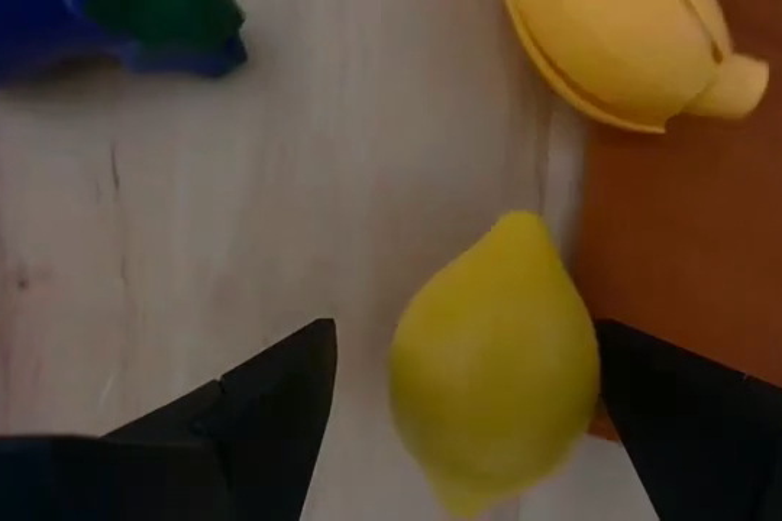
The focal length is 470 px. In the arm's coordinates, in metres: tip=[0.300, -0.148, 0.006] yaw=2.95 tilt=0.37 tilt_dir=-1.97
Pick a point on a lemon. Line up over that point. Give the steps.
Lemon: at (493, 355)
Where the gripper would land: (468, 347)
Gap right in the picture ≈ 0.001 m
Gap up in the picture ≈ 0.002 m
Picture right, in the arm's axes = (cos(yaw), sin(yaw)) = (cos(2.95), sin(2.95)) = (-0.982, 0.190)
Picture up, in the arm's axes = (-sin(yaw), cos(yaw)) = (-0.190, -0.982)
Move = gap right · picture right + gap up · picture up = 0.001 · (-0.982, 0.190) + 0.002 · (-0.190, -0.982) = (-0.001, -0.002) m
Target = tip + move = (0.300, -0.148) + (-0.001, -0.002) = (0.299, -0.150) m
Length of the move = √((-0.001)² + (-0.002)²) = 0.002 m
Lined up before the move (within 0.02 m)? 0.002 < 0.02, so yes
